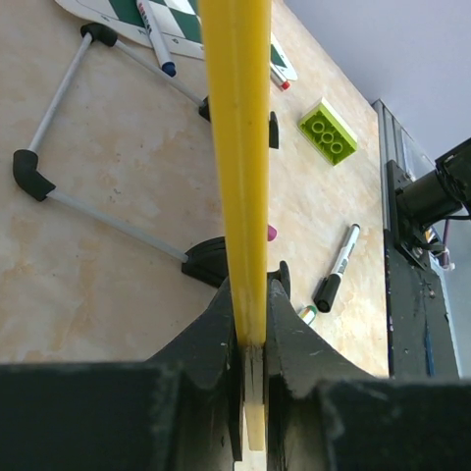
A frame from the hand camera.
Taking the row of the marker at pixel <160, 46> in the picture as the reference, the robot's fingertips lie below it.
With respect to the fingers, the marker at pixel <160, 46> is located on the left.
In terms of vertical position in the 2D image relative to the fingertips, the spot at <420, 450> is further down.
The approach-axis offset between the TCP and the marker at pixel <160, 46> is 24.4 cm.
